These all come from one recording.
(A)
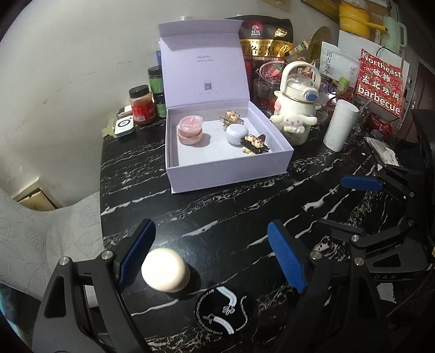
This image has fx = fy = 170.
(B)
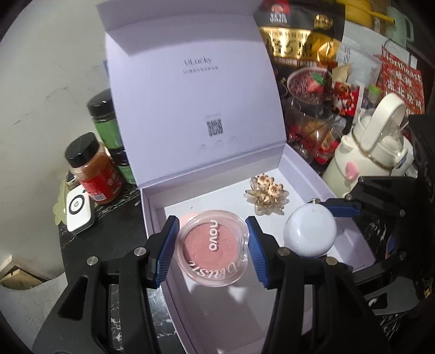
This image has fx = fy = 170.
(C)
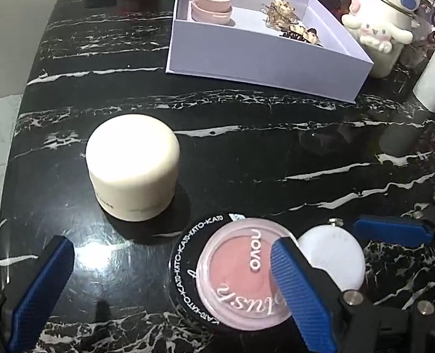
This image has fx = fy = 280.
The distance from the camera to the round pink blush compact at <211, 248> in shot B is 4 in.
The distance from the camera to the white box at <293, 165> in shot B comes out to 9 in.
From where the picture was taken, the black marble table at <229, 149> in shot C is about 9 in away.
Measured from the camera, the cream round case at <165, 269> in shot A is 6 in away.
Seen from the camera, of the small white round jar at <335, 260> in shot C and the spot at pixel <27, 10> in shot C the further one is the spot at pixel <27, 10> in shot C.
